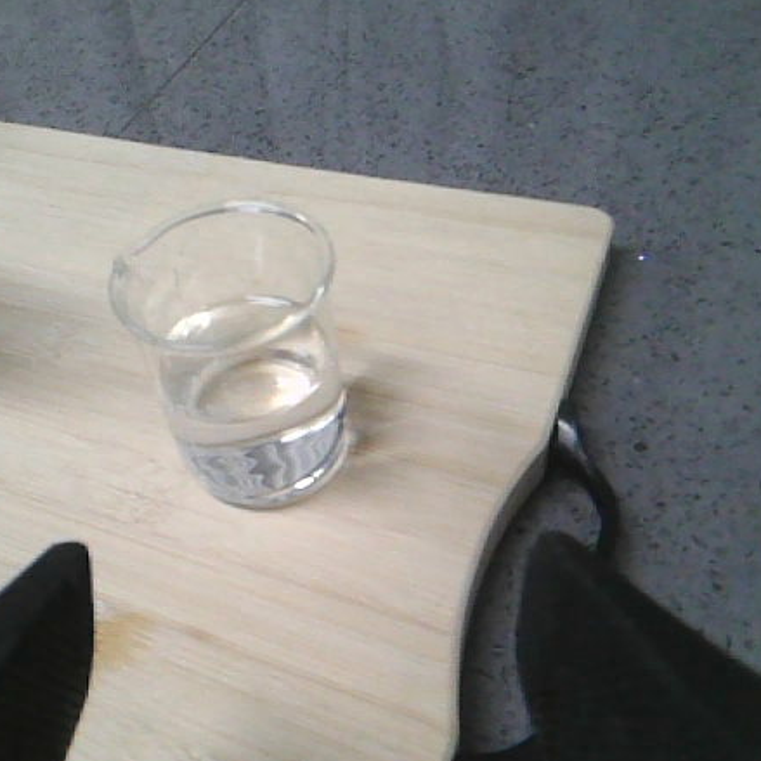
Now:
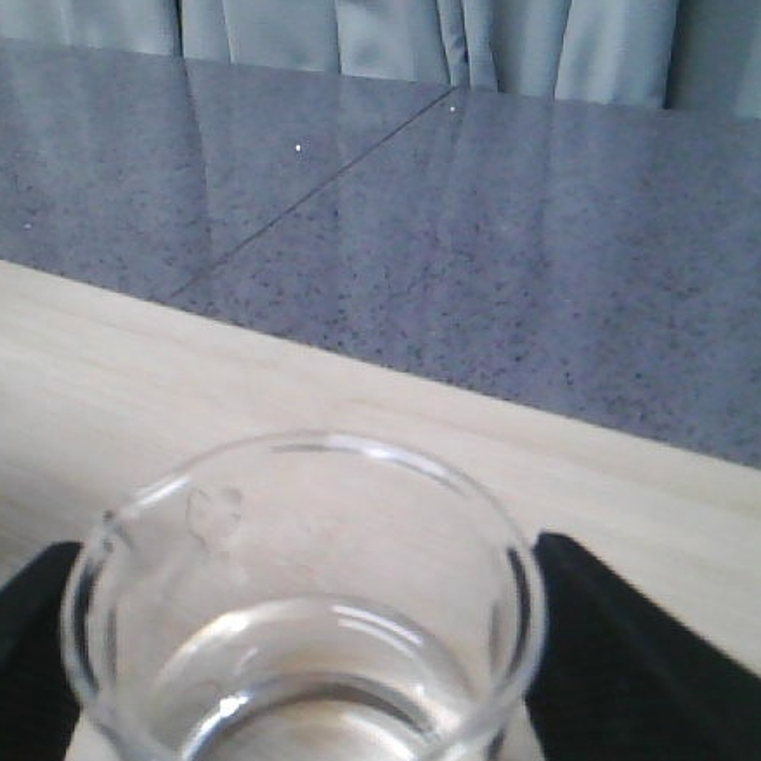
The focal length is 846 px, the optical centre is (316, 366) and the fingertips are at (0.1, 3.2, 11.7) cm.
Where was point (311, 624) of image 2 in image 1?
[241, 311]
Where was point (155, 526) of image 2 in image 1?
[147, 267]
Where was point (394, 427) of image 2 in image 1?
[298, 206]
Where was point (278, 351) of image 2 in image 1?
[210, 163]
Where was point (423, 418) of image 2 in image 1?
[317, 199]
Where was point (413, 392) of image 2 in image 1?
[308, 180]
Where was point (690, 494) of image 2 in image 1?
[490, 223]
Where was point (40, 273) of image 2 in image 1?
[13, 124]
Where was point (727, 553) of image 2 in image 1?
[506, 255]
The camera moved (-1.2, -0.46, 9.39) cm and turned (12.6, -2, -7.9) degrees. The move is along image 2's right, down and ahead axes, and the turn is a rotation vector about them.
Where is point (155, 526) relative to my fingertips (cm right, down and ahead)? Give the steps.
Match in image 1: (147, 267)
Lens distortion: small
With the camera's turn undone = (147, 267) rotated by (-12.6, 2, 7.9) degrees = (180, 433)
Parallax in y = 433 - 526 = -93 px
Pixels from centre = 433 - 366 = 67 px
Depth = (focal length * move down - pixels from centre * move ahead) / parallax = (846 * (-0.46) - 67 * 9.39) / (-93) = (-389.16 - 629.13) / (-93) = -1018.29 / (-93) = 10.9 cm
Right of the camera = (x - centre x) * depth / focal length = (155 - 316) * 10.9 / 846 = -2.1 cm
Down from the camera = (y - centre y) * depth / focal length = (526 - 366) * 10.9 / 846 = 2.1 cm
From the fingertips = (right, down, depth) - fingertips = (-2.1, 2.1, 10.9) - (0.1, 3.2, 11.7) = (-2.2, -1.1, -0.8) cm
Between the fingers? maybe
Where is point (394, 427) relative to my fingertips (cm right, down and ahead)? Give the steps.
Match in image 1: (298, 206)
Lens distortion: small
With the camera's turn undone = (298, 206) rotated by (-12.6, 2, 7.9) degrees = (337, 394)
Parallax in x = 337 - 394 = -57 px
Pixels from centre = 337 - 316 = 21 px
Depth = (focal length * move right - pixels from centre * move ahead) / parallax = (846 * (-1.2) - 21 * 9.39) / (-57) = (-1015.2 - 197.19) / (-57) = -1212.39 / (-57) = 21.3 cm
Right of the camera = (x - centre x) * depth / focal length = (394 - 316) * 21.3 / 846 = 2.0 cm
Down from the camera = (y - centre y) * depth / focal length = (427 - 366) * 21.3 / 846 = 1.5 cm
From the fingertips = (right, down, depth) - fingertips = (2.0, 1.5, 21.3) - (0.1, 3.2, 11.7) = (1.9, -1.7, 9.6) cm
Between the fingers? no
